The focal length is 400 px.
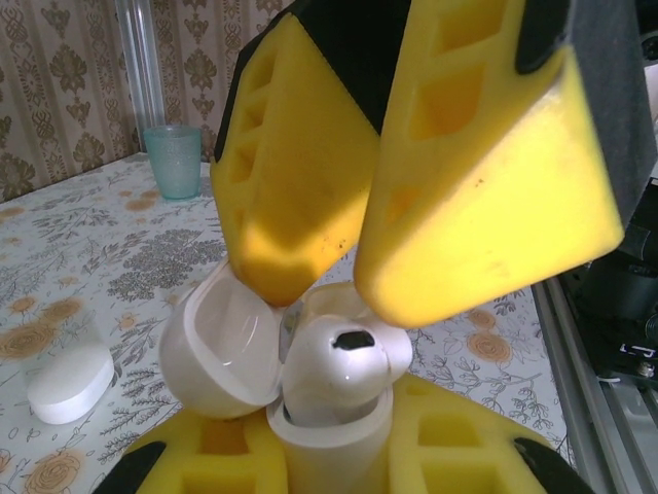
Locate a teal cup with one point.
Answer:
(172, 160)

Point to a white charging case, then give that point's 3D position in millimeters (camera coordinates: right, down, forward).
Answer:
[329, 443], at (0, 28, 58)

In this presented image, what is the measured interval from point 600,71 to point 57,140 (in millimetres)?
772

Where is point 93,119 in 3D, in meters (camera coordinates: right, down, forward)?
(-0.421, -0.224, 0.697)

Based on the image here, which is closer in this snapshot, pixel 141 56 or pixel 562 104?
pixel 562 104

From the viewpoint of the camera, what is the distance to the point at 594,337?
1.220 feet

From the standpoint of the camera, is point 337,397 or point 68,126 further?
point 68,126

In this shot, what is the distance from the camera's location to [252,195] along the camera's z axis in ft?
0.274

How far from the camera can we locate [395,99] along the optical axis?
62mm

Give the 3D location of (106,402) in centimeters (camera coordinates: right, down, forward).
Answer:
(-16.2, 11.1, 28.5)

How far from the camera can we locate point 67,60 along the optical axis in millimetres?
630

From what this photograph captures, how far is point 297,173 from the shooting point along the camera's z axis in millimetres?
90

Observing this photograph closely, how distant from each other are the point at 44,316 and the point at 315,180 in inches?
14.91

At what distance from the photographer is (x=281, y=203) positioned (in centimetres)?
8.7

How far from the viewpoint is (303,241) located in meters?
0.091

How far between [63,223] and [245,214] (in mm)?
547

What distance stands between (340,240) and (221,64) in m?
0.742

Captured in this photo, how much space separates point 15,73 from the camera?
1.840 feet

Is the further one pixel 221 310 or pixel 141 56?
pixel 141 56
